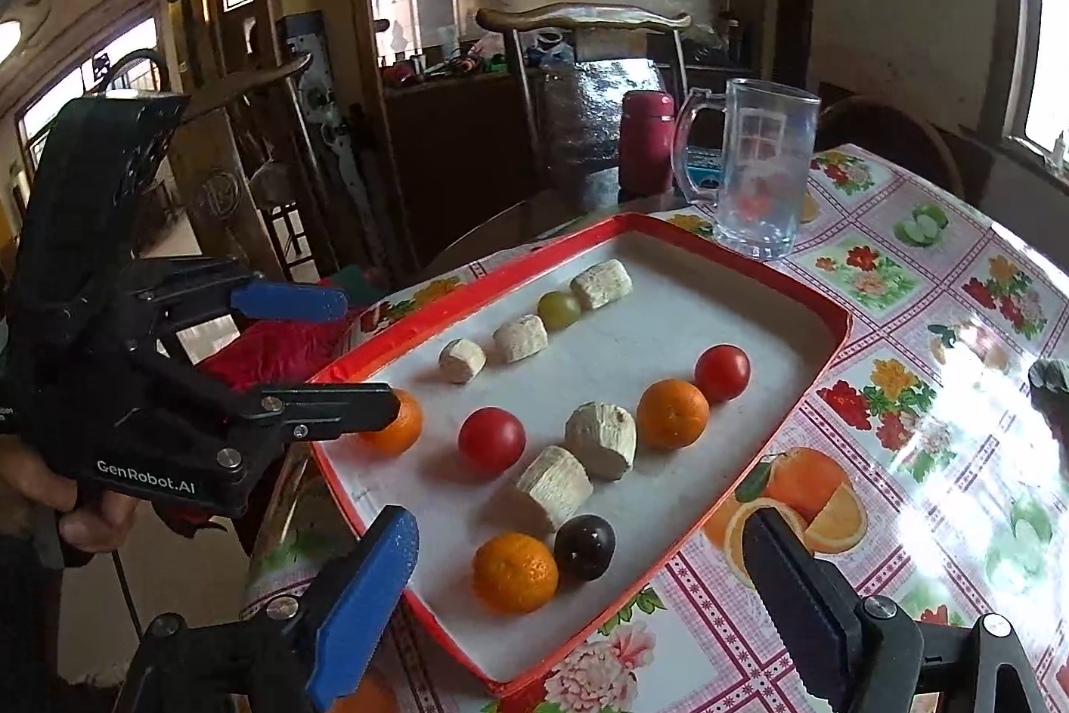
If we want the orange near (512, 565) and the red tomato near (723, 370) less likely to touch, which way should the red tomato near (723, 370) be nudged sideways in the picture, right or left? right
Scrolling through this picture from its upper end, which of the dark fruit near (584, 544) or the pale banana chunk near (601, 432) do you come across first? the pale banana chunk
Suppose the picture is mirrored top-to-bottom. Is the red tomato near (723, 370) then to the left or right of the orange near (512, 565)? right
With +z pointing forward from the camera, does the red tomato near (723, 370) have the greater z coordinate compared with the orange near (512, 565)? yes
